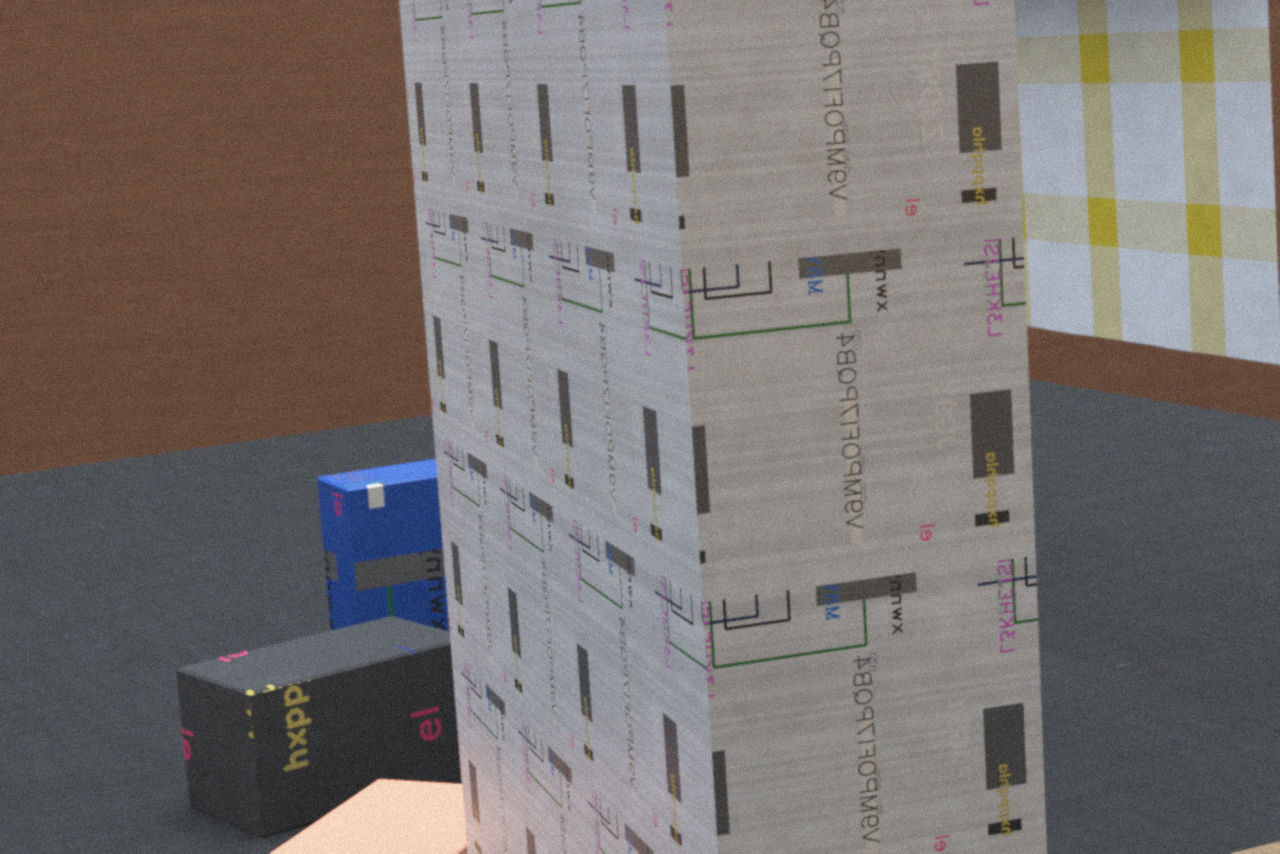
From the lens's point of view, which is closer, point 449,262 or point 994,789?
point 994,789

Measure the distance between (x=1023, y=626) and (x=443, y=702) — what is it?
0.352 meters

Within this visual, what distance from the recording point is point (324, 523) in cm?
85.0

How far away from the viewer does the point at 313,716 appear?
685 millimetres

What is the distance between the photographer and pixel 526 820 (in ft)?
1.647

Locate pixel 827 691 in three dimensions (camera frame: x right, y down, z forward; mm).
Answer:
(30, 42, 378)

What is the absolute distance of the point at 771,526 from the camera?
1.218 ft

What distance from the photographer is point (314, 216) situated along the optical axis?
11.931 ft

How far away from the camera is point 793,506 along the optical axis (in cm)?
37.2

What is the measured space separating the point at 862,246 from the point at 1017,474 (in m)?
0.046

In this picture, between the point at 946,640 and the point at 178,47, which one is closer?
the point at 946,640

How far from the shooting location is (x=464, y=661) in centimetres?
54.4

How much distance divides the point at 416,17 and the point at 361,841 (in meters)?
0.208

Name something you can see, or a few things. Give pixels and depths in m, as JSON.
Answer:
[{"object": "box", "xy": [318, 722], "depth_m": 0.686}]

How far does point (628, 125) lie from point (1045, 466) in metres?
0.794

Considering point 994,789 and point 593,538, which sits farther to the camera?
point 593,538

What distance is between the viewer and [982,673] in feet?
1.267

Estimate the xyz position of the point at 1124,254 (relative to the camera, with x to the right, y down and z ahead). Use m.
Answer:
(0.142, -0.050, 0.697)
